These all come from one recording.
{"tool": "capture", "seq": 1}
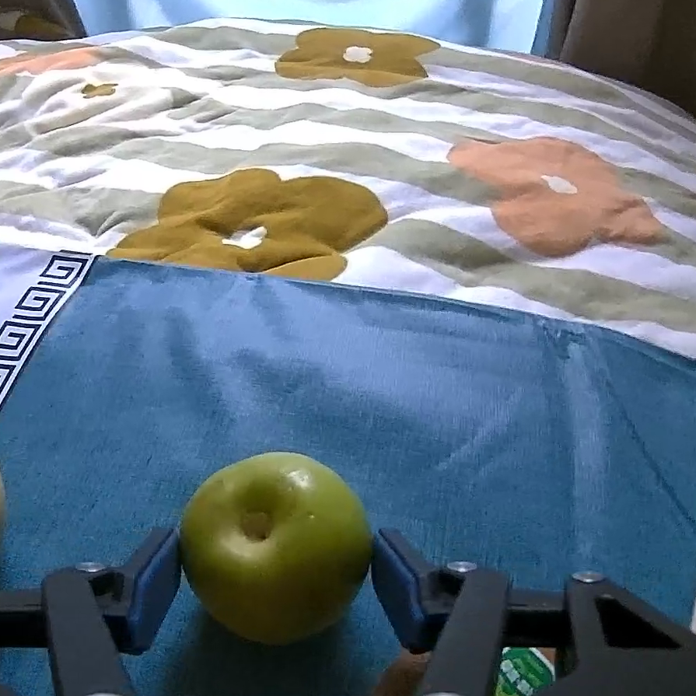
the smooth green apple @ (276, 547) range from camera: 12.8 cm
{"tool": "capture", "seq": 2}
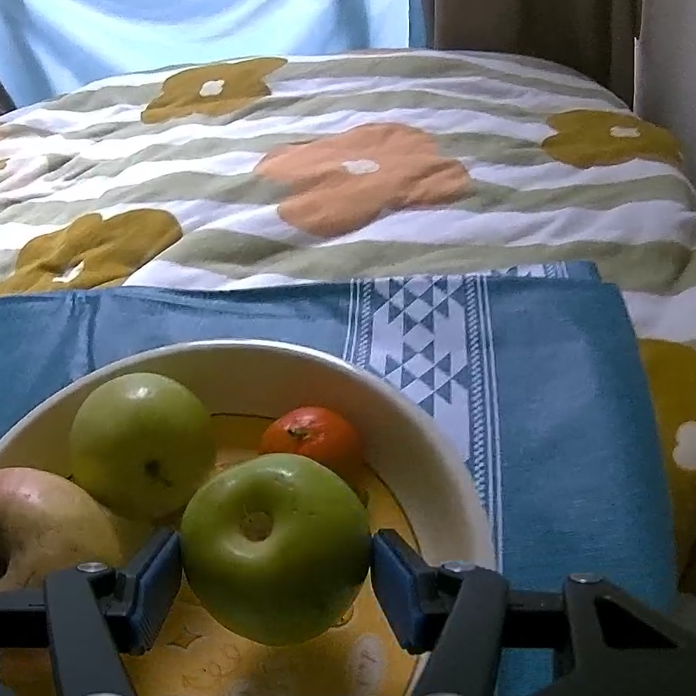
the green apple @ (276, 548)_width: 4.7 cm
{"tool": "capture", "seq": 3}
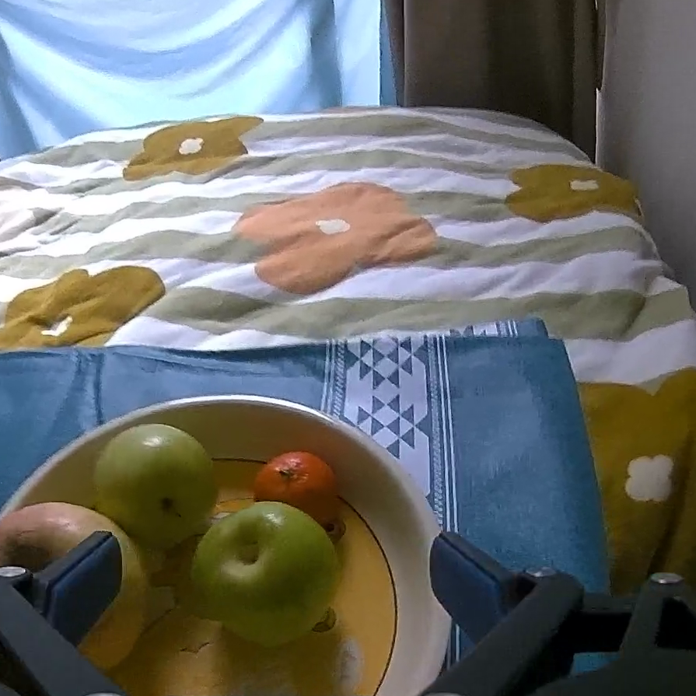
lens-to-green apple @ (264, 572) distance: 19.7 cm
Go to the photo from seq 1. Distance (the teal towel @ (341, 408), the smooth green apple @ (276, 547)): 10.3 cm
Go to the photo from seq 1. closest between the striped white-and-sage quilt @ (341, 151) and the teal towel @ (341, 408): The teal towel
